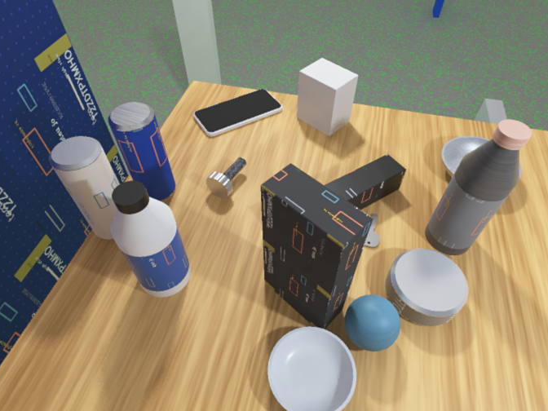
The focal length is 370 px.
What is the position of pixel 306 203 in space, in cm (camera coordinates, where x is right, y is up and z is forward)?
(2.6, 0.2, 30.1)

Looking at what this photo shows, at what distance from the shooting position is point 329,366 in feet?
1.26

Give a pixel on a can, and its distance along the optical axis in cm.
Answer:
[87, 180], 40.3 cm

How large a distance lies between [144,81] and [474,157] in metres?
2.20

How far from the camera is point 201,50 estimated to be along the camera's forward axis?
176.8 centimetres

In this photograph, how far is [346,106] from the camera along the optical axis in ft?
1.98

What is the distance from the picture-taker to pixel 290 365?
384 millimetres

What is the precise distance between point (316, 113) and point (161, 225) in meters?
0.35

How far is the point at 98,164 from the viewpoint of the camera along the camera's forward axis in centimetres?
40.3

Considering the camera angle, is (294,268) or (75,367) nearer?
(294,268)

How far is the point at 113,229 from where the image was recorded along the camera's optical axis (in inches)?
14.26

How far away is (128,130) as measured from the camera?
1.402 ft

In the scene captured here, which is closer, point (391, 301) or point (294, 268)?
point (294, 268)

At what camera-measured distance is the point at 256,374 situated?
0.38 metres

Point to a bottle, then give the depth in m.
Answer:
(478, 189), 0.384 m

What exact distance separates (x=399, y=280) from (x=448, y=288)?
2.07 inches

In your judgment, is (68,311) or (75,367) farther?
(68,311)

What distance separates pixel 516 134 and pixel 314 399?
319 mm

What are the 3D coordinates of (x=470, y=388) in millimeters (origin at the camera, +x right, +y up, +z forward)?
(199, -185, 373)
